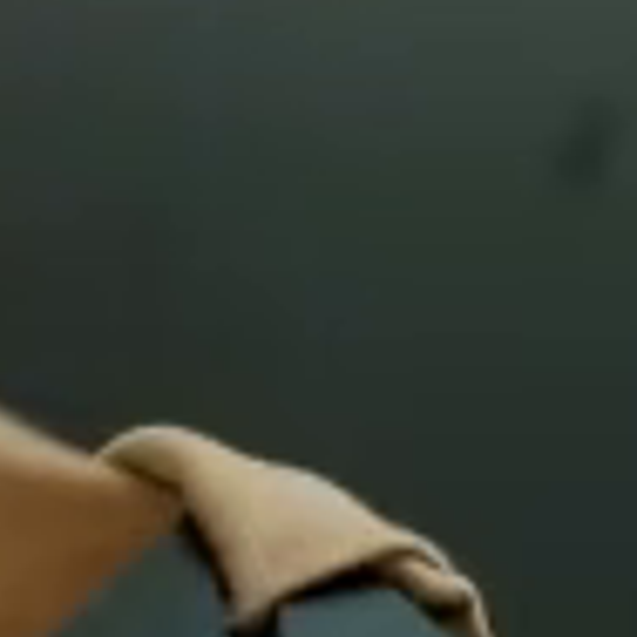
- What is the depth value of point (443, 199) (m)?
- Close to 0.626 meters.
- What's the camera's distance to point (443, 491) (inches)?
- About 22.4 inches from the camera.
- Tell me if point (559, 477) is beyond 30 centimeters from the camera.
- Yes.
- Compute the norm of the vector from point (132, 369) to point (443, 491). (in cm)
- Approximately 13.5 centimeters.
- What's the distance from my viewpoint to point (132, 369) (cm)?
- Roughly 61.5 centimeters.
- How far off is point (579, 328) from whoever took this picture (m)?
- The depth is 0.591 meters.
